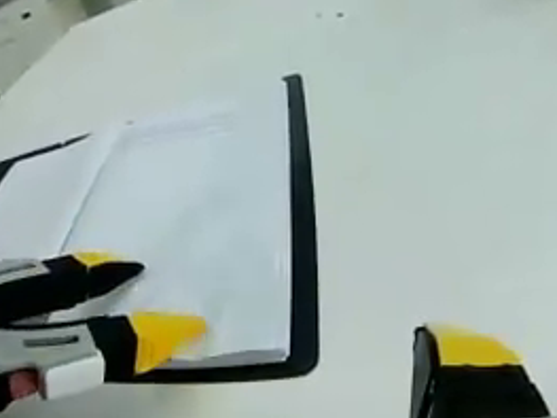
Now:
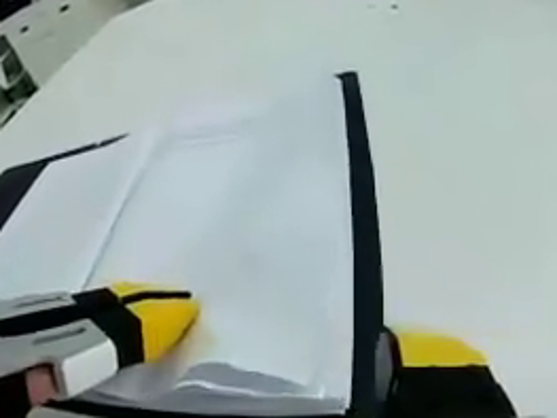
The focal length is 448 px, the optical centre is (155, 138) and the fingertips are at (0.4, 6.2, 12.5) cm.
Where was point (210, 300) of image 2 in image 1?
[166, 280]
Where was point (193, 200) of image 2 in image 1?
[150, 193]
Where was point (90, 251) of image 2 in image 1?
[55, 242]
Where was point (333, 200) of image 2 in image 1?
[275, 192]
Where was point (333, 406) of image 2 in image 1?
[276, 355]
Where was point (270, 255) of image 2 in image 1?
[218, 241]
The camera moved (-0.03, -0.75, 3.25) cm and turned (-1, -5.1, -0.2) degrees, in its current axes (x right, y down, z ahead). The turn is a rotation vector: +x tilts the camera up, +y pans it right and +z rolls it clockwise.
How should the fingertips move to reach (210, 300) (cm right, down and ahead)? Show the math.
Same point in image 1: (166, 280)
Lens distortion: too large to triangulate
Depth ≈ 24.5 cm
Right of the camera ≈ 3.2 cm
Down from the camera ≈ 9.3 cm
From the fingertips = (right, down, depth) - fingertips = (3.2, 9.3, 24.5) - (0.4, 6.2, 12.5) = (2.8, 3.1, 12.0) cm
Between the fingers? no
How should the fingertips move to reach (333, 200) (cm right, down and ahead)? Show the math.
Same point in image 1: (275, 192)
Lens distortion: too large to triangulate
Depth ≈ 26.6 cm
Right of the camera ≈ 11.3 cm
Down from the camera ≈ 3.9 cm
From the fingertips = (right, down, depth) - fingertips = (11.3, 3.9, 26.6) - (0.4, 6.2, 12.5) = (10.9, -2.3, 14.1) cm
Between the fingers? no
